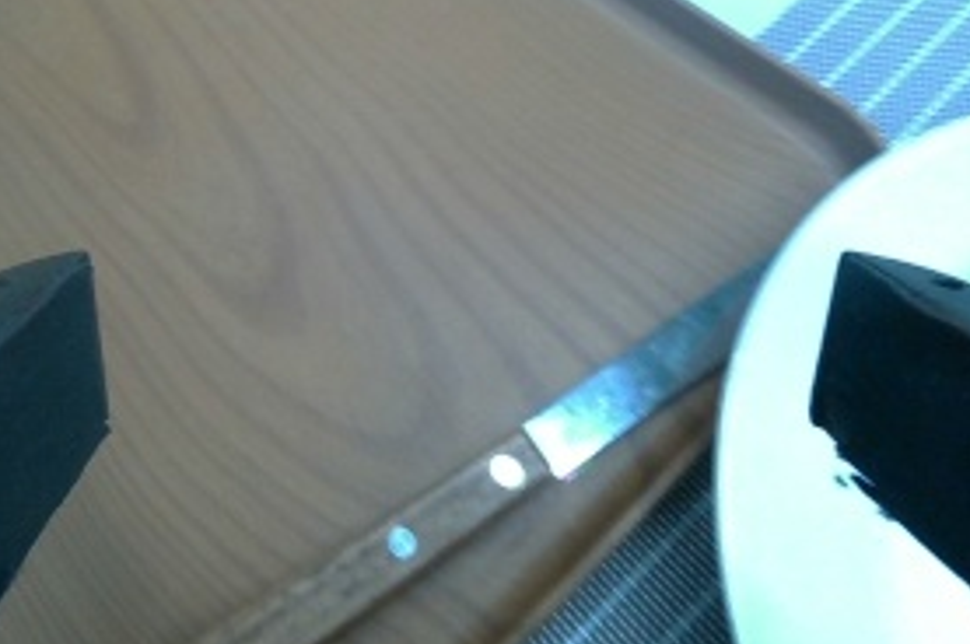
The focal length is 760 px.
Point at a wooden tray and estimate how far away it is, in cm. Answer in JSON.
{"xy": [201, 47], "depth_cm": 24.5}
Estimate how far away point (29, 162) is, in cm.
22.8
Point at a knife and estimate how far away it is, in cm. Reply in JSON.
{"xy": [674, 358], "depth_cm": 18.7}
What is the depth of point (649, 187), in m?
0.209
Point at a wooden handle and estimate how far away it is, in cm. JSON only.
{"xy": [288, 624], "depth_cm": 16.2}
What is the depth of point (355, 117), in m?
0.227
